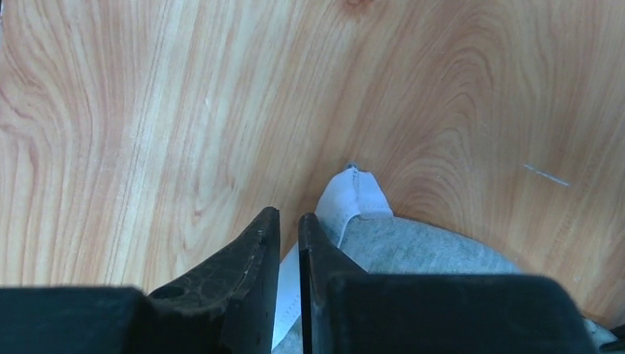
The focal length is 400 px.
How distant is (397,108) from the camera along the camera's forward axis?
0.498 feet

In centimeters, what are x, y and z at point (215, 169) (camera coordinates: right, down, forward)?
(-3.7, -0.3, 15.2)

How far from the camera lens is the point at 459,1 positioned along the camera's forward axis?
143mm

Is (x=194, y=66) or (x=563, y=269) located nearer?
(x=194, y=66)

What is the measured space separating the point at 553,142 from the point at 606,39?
0.04m

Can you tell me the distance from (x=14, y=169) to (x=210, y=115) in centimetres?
7.6

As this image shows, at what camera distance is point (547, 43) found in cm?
15.0

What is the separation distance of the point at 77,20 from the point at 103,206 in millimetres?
67

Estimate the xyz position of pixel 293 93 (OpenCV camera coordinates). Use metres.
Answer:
(-0.007, -0.031, 0.147)

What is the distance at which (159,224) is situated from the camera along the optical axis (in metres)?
0.15

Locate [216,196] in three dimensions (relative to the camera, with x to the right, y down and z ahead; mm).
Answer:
(-37, 7, 154)

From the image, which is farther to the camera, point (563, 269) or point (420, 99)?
point (563, 269)

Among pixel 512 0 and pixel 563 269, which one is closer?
pixel 512 0

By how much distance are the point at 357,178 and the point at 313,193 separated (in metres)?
0.02

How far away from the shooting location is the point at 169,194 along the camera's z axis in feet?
0.50

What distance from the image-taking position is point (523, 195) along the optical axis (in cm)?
16.6

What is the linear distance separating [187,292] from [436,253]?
0.11 m

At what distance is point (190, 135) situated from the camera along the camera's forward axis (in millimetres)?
147

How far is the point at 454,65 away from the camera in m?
0.15

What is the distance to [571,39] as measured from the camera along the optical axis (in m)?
0.15

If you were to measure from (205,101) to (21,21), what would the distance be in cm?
6.6
